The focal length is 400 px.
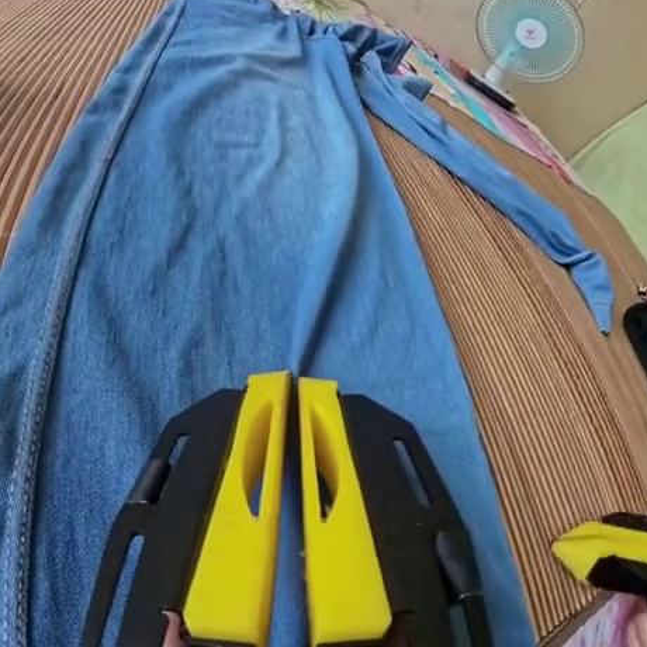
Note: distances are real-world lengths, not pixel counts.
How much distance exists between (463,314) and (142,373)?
0.24m

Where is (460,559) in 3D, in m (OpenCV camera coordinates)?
(0.029, 0.046, 0.068)

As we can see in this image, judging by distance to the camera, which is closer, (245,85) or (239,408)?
(239,408)

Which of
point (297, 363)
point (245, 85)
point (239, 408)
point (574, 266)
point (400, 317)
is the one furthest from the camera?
point (574, 266)

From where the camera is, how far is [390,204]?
0.34 meters

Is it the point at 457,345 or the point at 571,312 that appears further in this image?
the point at 571,312

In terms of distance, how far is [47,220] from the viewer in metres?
0.16

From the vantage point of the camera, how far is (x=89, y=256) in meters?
0.16

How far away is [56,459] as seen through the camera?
0.360 ft

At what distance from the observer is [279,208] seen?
0.837 feet

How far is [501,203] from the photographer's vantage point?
0.49 meters

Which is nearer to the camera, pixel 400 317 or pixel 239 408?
pixel 239 408

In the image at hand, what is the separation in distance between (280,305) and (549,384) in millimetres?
242

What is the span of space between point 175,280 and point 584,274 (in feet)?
1.76

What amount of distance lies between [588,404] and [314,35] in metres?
0.65

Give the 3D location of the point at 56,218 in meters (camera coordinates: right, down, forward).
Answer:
(-0.128, -0.056, 0.166)

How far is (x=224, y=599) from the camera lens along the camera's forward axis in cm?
5.7

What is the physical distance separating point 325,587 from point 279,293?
6.39 inches

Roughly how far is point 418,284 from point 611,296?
0.37 metres

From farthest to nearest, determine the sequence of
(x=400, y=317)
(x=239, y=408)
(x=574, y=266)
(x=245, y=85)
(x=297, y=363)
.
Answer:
1. (x=574, y=266)
2. (x=245, y=85)
3. (x=400, y=317)
4. (x=297, y=363)
5. (x=239, y=408)

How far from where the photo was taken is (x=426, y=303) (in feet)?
0.91

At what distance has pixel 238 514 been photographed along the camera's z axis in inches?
2.94

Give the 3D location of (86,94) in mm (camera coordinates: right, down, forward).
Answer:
(-169, -177, 240)
